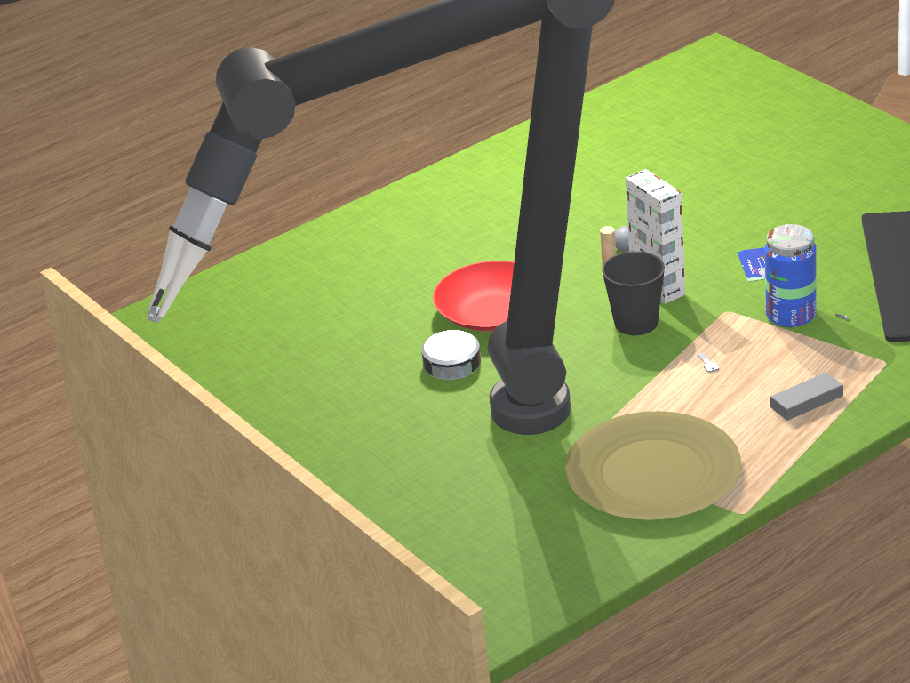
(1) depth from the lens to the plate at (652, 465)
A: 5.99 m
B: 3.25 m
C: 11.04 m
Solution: B: 3.25 m
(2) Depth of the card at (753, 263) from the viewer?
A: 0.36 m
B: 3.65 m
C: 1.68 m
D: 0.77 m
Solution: B: 3.65 m
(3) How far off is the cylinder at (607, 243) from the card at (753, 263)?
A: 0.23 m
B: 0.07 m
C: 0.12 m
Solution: A: 0.23 m
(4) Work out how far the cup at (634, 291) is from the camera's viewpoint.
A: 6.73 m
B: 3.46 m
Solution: B: 3.46 m
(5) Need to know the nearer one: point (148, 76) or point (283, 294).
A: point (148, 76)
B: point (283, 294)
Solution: B: point (283, 294)
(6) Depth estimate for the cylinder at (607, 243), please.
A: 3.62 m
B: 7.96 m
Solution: A: 3.62 m
